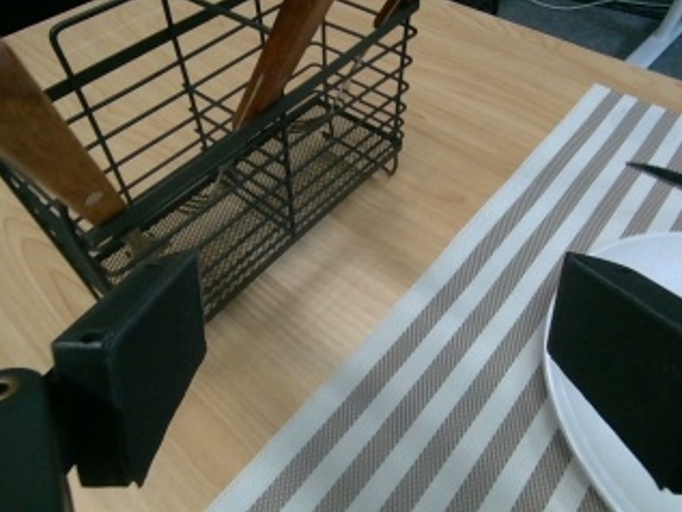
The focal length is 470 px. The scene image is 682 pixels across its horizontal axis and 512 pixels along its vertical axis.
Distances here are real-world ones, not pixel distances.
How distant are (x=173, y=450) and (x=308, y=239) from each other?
14.8 centimetres

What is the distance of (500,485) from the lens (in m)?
0.220

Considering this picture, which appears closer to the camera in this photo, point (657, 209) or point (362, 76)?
point (657, 209)

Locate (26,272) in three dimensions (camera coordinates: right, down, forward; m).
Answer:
(-0.203, 0.010, 0.296)

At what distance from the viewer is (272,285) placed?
0.288m

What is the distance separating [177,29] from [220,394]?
186 millimetres

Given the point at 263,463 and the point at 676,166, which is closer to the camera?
the point at 263,463

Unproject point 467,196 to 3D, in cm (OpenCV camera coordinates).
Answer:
(8.9, -4.2, 33.2)

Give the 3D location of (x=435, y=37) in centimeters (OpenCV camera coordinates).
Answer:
(9.3, -21.6, 46.3)

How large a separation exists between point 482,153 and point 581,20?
5.738ft

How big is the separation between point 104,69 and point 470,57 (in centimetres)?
34.3

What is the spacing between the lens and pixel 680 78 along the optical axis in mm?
1501

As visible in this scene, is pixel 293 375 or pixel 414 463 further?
pixel 293 375

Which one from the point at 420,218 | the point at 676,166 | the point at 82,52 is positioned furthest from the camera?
the point at 82,52

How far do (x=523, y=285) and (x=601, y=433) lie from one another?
0.092 metres

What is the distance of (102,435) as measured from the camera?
2.54 inches

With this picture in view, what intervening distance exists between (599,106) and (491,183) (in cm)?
14.1

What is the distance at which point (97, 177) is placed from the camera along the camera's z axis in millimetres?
134

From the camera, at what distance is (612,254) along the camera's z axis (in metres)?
0.281

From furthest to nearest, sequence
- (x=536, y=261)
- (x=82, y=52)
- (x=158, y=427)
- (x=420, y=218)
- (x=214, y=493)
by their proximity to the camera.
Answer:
1. (x=82, y=52)
2. (x=420, y=218)
3. (x=536, y=261)
4. (x=214, y=493)
5. (x=158, y=427)

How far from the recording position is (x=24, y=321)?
274mm

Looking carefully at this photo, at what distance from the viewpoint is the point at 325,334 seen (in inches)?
10.54

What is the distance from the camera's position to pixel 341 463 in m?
0.226
